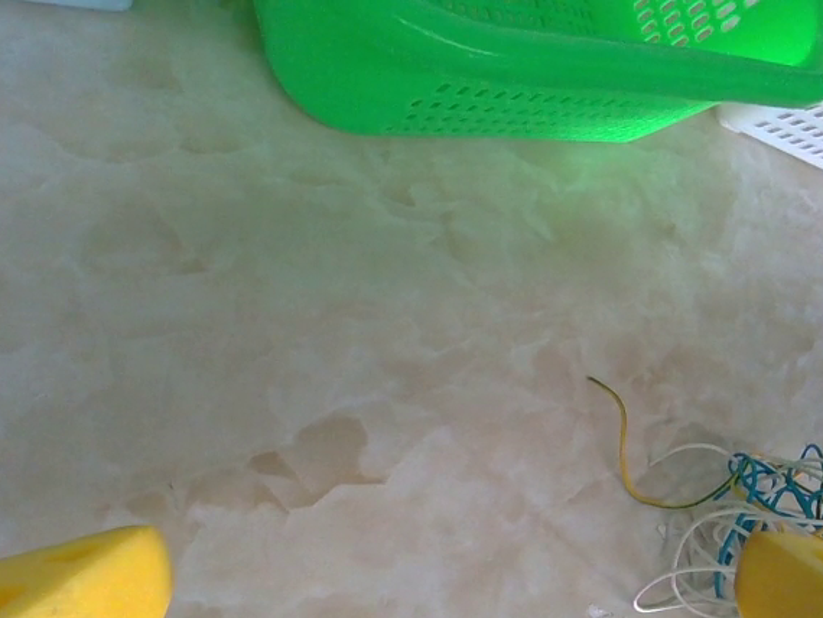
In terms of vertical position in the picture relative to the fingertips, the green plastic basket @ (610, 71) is further up.
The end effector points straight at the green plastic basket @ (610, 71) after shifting 44 mm to the right and 73 mm up.
